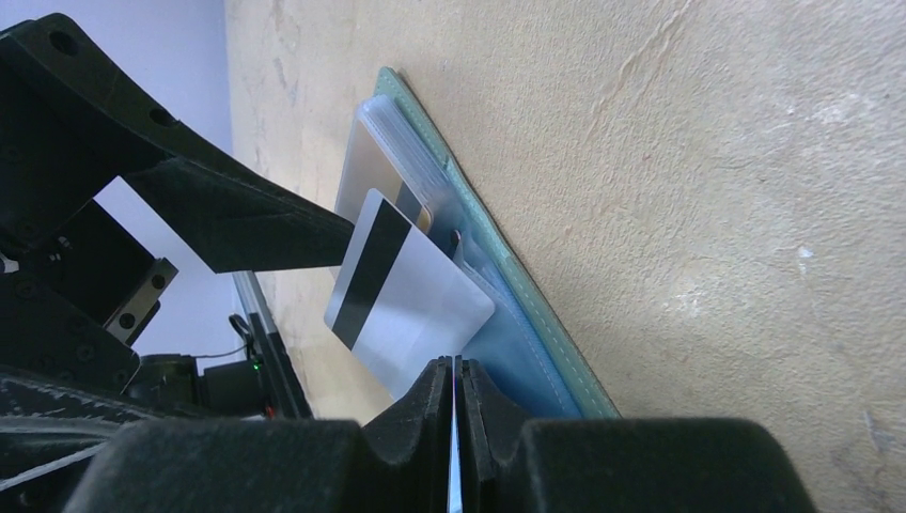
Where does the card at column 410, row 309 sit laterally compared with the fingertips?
1.4 cm left
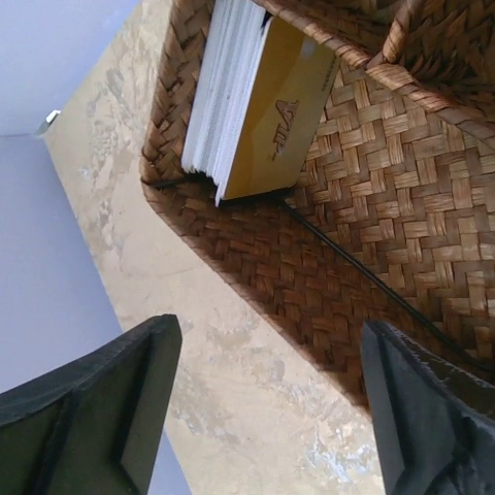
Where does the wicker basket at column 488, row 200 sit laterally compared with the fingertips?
9.3 cm right
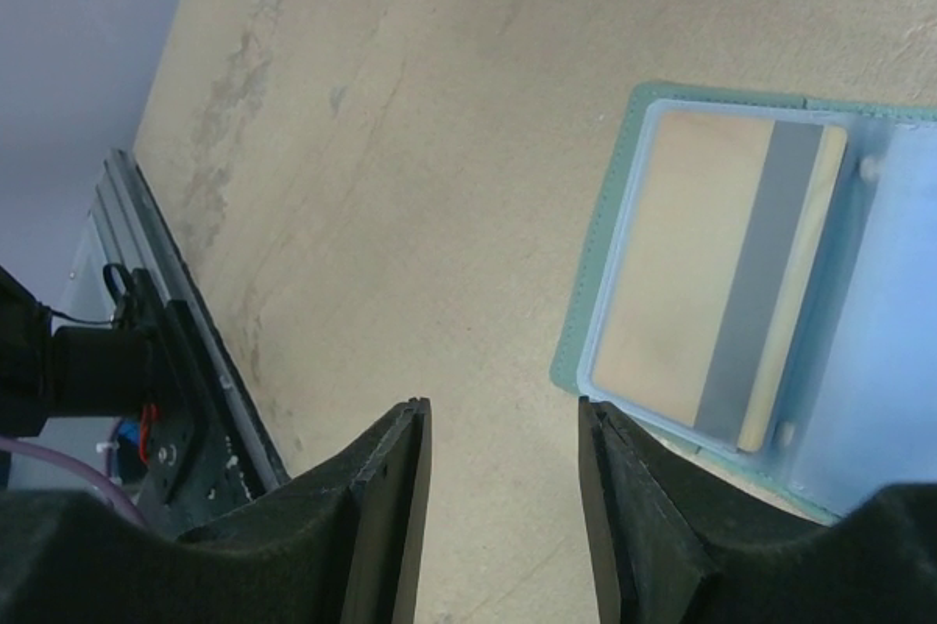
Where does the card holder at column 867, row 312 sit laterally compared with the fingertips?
8.7 cm right
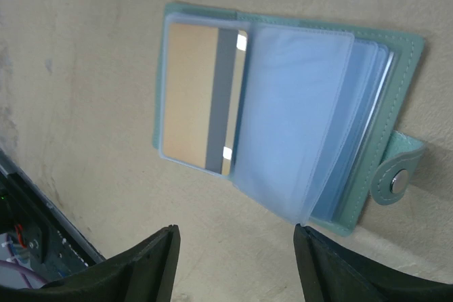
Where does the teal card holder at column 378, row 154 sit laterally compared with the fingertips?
7.0 cm right
